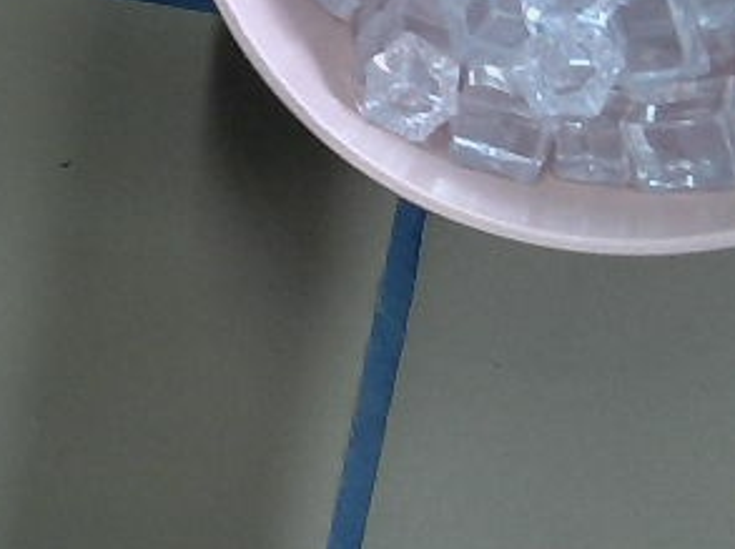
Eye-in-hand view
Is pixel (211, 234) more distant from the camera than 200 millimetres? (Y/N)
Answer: Y
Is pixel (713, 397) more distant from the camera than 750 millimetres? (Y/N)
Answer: N
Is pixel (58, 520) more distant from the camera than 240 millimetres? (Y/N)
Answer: Y
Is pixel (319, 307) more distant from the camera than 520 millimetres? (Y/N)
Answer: N
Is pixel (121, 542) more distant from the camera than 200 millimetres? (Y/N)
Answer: Y
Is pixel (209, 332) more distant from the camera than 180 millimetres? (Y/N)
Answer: Y
